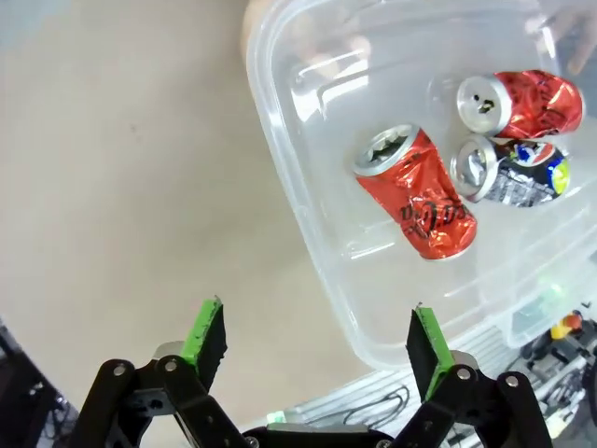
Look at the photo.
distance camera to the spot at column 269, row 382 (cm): 43.7
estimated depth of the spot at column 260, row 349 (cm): 41.4
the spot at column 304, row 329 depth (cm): 41.5
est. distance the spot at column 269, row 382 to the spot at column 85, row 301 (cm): 26.6
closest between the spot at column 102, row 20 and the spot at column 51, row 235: spot at column 102, row 20
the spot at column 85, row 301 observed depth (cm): 34.8
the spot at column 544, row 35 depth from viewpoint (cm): 32.9
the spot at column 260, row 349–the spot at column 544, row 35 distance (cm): 59.2
